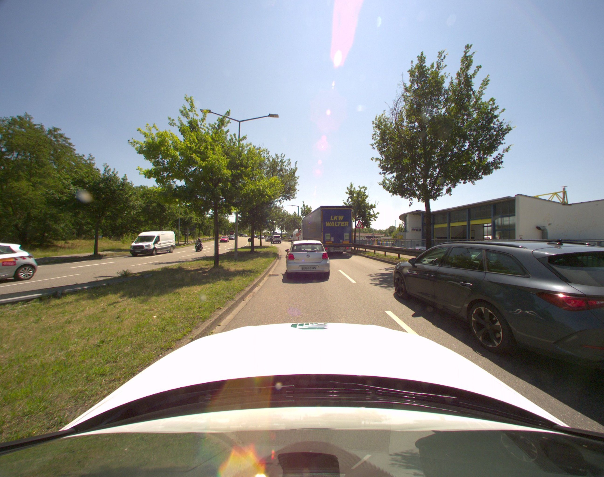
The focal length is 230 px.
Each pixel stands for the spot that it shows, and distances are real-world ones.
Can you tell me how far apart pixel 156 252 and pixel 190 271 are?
646 inches

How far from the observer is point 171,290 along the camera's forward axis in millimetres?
6183

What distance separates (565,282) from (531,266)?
1.23 ft

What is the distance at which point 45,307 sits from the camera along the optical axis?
15.9ft

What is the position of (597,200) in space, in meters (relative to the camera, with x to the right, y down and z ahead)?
(28.03, -3.48, 21.78)

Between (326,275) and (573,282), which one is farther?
(326,275)

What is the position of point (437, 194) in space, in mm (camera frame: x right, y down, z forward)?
(6081, -1946, 10426)

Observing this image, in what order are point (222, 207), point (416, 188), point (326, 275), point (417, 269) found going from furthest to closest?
point (416, 188) → point (222, 207) → point (326, 275) → point (417, 269)

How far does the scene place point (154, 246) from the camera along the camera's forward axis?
22.8m

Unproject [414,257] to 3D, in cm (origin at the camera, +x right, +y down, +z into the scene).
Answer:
(234, 43, 486)

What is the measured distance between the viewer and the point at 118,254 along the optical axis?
2308cm

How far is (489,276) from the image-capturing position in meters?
3.06

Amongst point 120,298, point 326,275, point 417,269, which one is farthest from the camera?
point 326,275

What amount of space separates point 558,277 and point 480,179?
30.2 feet

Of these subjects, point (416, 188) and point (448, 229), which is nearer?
point (416, 188)

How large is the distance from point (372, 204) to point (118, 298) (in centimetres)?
2100

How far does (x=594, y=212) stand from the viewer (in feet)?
71.4

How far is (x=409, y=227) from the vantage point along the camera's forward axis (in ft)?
113

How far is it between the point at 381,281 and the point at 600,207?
29944mm

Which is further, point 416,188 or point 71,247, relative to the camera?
point 71,247

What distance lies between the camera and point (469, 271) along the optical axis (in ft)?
11.0

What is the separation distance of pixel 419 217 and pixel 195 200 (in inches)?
1332

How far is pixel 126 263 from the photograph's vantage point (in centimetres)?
1593
